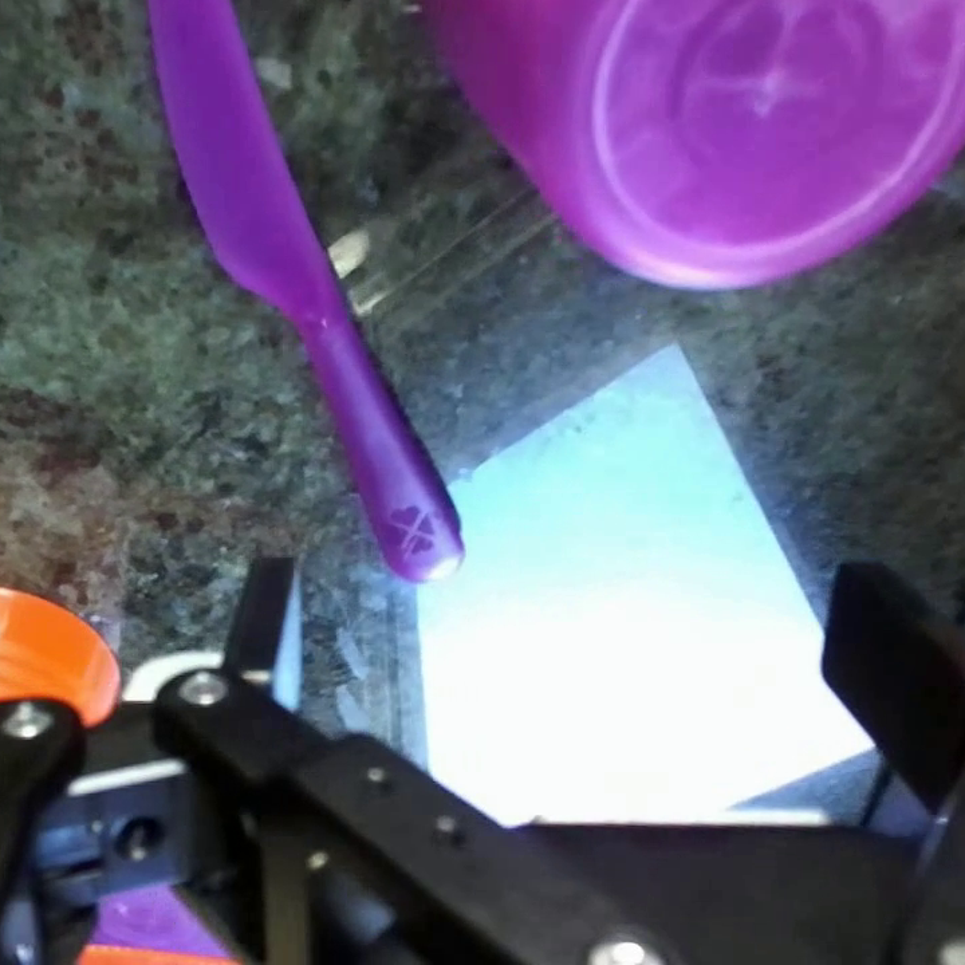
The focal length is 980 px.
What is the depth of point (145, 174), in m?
0.205
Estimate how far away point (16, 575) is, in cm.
28.0
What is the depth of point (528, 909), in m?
0.074
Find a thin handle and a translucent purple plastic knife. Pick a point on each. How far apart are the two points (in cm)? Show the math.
Thin handle: at (406, 504), depth ≈ 26.0 cm
Translucent purple plastic knife: at (270, 252), depth ≈ 21.4 cm
Difference across the image ≈ 6.4 cm
Depth difference = 26.0 − 21.4 = 4.6 cm
Total distance = √(difference across the image² + depth difference²) = √(6.4² + 4.6²) = 7.9 cm
